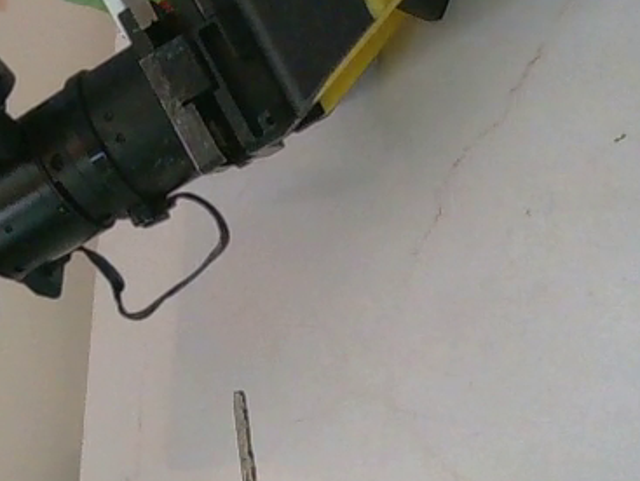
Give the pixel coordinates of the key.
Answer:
(245, 445)

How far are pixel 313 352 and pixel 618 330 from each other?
0.541 feet

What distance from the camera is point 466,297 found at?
0.821 feet

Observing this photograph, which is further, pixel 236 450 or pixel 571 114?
pixel 236 450

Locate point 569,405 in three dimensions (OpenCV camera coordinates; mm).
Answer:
(74, 49, 208)

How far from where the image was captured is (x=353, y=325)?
308 millimetres

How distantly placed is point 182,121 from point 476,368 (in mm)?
131

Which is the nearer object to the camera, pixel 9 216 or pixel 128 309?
pixel 9 216

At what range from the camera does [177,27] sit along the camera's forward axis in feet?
0.756

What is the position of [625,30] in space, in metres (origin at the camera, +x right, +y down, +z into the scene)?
(0.088, -0.061, 0.209)

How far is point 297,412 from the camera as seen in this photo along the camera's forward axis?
0.341 metres

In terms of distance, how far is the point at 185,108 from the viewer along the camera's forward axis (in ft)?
0.721

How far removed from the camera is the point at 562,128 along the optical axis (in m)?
0.224

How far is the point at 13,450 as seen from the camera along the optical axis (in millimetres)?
738

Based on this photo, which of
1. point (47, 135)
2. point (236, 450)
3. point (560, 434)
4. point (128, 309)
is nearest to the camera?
point (560, 434)

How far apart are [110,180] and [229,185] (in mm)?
194

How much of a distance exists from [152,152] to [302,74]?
6.9 cm

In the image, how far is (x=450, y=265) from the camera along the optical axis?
260 mm
